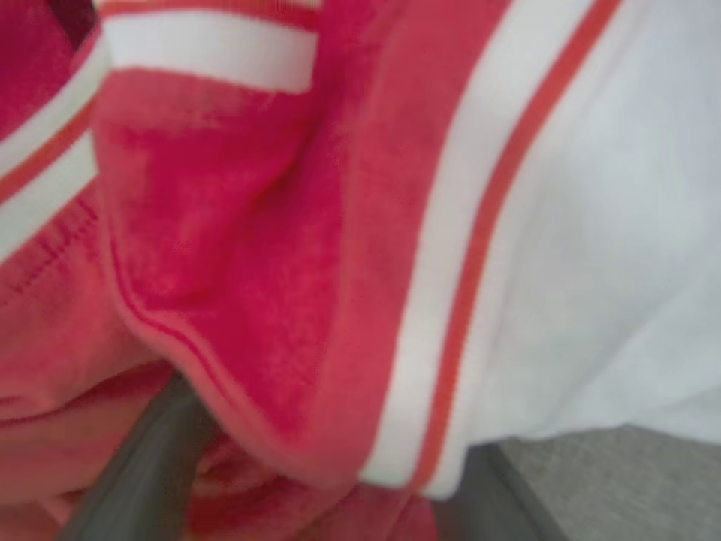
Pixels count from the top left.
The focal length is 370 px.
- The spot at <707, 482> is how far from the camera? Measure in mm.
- Roughly 99 millimetres.
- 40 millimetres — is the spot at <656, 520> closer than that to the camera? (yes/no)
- No.
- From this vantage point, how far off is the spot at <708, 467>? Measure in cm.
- 9.9 centimetres, roughly.
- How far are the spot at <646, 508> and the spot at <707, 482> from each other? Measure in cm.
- Approximately 1.8 centimetres.
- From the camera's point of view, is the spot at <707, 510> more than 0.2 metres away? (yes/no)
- No.
